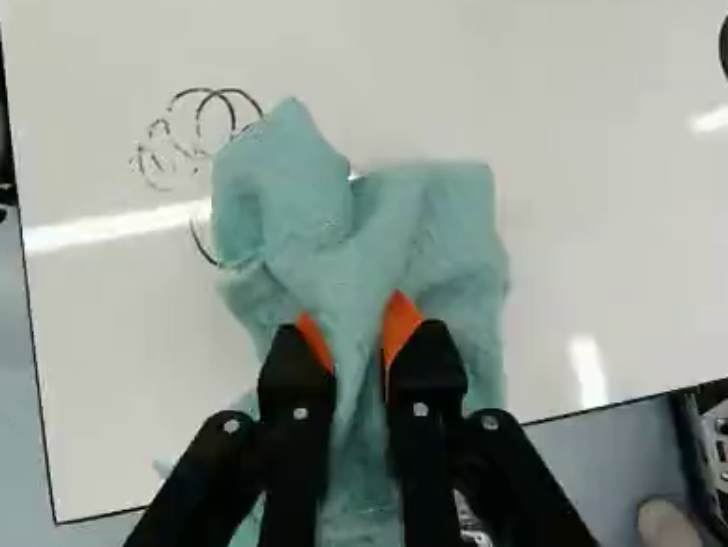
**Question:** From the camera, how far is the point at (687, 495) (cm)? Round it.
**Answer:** 104 cm

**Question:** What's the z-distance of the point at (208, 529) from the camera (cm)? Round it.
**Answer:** 11 cm

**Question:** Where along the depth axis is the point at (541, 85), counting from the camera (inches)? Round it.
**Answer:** 11 in

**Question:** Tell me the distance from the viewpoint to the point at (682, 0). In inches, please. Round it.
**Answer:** 11 in

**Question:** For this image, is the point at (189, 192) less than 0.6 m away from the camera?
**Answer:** yes

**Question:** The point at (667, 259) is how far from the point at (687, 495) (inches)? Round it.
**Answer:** 41 in

